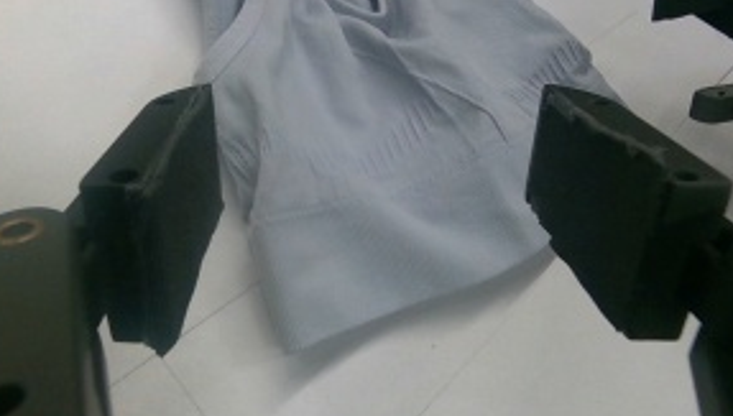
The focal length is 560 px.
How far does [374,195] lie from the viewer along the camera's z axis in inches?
10.48

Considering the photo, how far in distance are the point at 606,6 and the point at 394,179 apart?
329 mm

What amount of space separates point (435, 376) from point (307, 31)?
7.64 inches

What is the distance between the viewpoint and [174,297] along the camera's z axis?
0.09m

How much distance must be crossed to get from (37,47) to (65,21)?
0.03 metres

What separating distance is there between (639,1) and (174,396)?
510mm

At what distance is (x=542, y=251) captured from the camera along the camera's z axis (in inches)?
12.57

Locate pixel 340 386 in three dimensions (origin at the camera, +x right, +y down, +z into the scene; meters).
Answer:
(-0.011, 0.077, 0.245)

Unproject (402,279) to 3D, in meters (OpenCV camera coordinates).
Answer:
(0.016, 0.033, 0.260)

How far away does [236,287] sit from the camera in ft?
0.84

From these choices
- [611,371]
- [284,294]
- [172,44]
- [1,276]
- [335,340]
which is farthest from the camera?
[172,44]

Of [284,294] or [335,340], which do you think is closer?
[284,294]

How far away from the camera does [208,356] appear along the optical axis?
0.772 feet

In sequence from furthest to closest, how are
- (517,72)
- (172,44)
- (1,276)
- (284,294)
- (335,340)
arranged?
1. (517,72)
2. (172,44)
3. (335,340)
4. (284,294)
5. (1,276)

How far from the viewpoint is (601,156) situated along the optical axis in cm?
9.3

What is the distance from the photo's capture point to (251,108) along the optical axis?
27.0cm

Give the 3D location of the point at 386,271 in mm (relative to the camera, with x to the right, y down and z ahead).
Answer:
(9, 29, 258)

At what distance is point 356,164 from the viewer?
0.912 ft

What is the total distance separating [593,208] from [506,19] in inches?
12.56

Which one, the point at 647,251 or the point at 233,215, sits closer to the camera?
the point at 647,251

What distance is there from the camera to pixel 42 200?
251 millimetres

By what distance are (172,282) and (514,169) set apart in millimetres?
233

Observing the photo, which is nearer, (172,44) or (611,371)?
(611,371)
